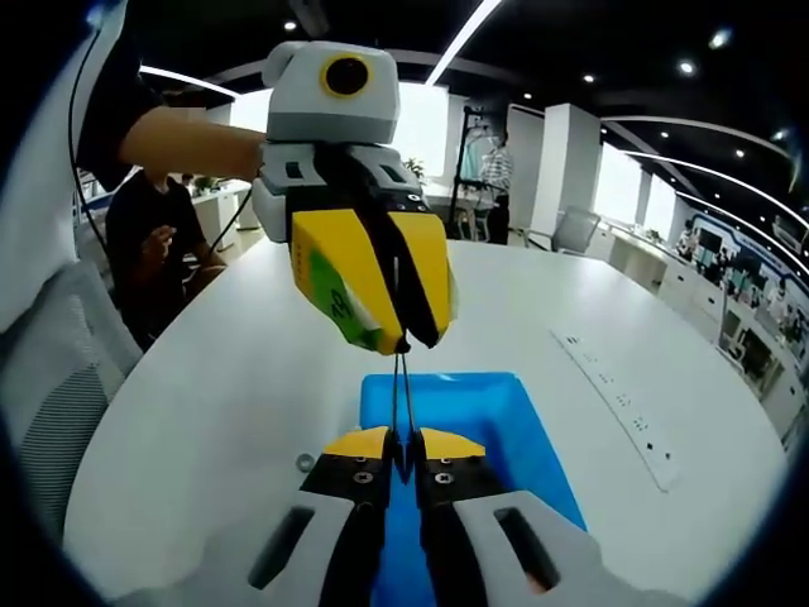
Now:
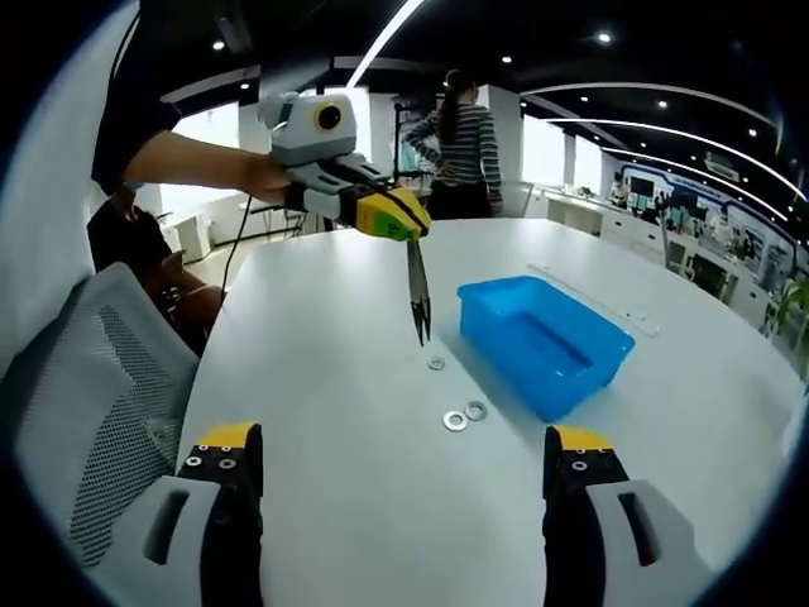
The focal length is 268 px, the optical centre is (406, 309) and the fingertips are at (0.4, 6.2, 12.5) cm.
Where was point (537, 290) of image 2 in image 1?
[509, 396]
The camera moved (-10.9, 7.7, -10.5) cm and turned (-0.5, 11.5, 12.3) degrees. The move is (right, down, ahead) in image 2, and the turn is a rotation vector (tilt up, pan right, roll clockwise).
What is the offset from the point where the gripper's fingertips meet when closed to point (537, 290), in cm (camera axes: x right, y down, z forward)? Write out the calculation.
Same point in image 1: (509, 396)
Lens distortion: too large to triangulate
Depth by eye: about 31.0 cm
Right of the camera: about 16.7 cm
Down from the camera: about -2.4 cm
From the fingertips = (right, down, depth) - fingertips = (16.7, -2.4, 31.0) - (0.4, 6.2, 12.5) = (16.3, -8.6, 18.5) cm
Between the fingers? no
